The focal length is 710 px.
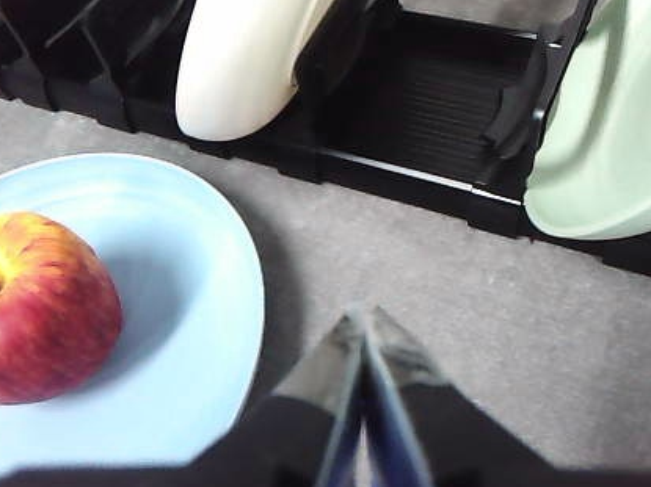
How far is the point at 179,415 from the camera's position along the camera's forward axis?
0.293 m

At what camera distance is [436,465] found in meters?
0.081

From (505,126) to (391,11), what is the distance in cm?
10.0

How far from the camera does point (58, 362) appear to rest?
0.902 ft

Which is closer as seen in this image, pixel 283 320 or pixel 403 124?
pixel 283 320

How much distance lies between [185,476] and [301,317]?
0.255 meters

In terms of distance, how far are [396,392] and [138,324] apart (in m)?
0.242

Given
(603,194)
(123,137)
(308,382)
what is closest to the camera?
(308,382)

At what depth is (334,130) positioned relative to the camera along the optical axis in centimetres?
34.4

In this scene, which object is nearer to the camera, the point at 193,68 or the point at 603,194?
the point at 193,68

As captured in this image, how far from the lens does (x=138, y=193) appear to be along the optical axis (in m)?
0.353

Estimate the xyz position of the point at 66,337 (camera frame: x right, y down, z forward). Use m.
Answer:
(-0.096, 0.034, 0.272)

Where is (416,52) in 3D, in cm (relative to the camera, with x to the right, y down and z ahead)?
(5.0, -10.5, 37.8)

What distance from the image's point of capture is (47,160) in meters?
0.393

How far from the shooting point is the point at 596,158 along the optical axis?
304 mm

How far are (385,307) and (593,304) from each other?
0.087 meters

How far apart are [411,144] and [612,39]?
110 millimetres

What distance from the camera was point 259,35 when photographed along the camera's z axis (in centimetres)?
23.5

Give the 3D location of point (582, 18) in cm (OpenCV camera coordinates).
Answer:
(10.7, -9.4, 28.4)

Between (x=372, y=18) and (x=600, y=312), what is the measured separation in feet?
0.619

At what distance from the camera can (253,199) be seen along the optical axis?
0.353 metres

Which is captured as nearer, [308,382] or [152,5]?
[308,382]

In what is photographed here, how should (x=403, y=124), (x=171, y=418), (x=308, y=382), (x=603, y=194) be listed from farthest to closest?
(x=403, y=124)
(x=171, y=418)
(x=603, y=194)
(x=308, y=382)
